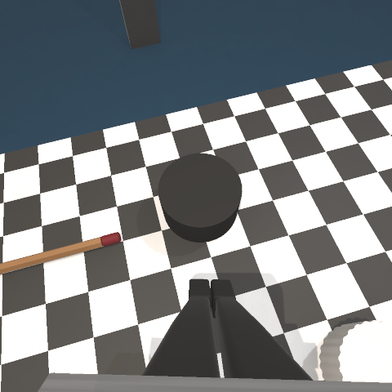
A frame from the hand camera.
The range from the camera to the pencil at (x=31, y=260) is 20.8 cm.
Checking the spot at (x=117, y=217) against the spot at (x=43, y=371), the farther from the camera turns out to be the spot at (x=117, y=217).
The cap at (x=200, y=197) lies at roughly 20.1 cm from the camera.
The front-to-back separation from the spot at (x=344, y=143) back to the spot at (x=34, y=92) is 94.8 cm.
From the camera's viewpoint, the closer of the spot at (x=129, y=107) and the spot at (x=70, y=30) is the spot at (x=129, y=107).
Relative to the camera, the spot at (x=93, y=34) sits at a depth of 136.6 cm.
